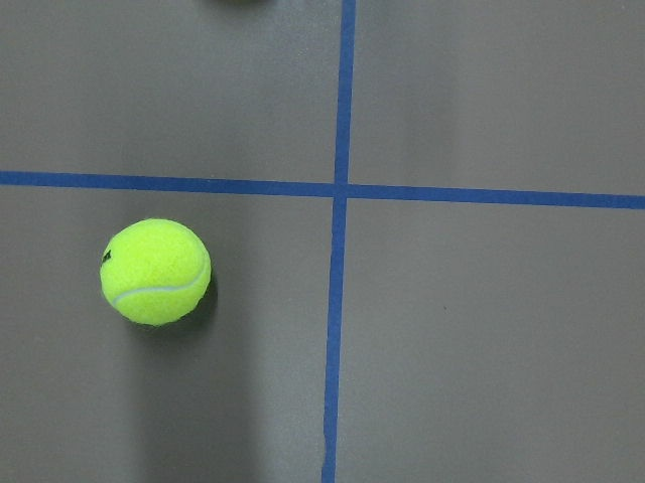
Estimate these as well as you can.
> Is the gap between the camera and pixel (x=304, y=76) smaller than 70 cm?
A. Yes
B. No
A. Yes
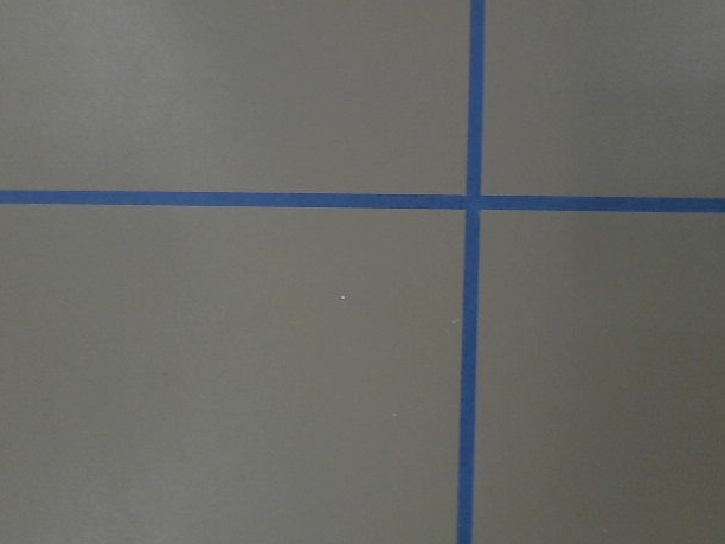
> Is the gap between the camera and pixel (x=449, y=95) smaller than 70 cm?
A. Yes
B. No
A. Yes
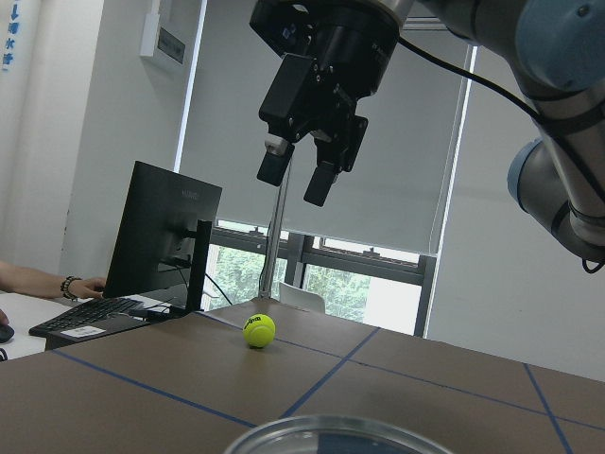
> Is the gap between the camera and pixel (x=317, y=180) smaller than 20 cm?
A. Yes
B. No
B. No
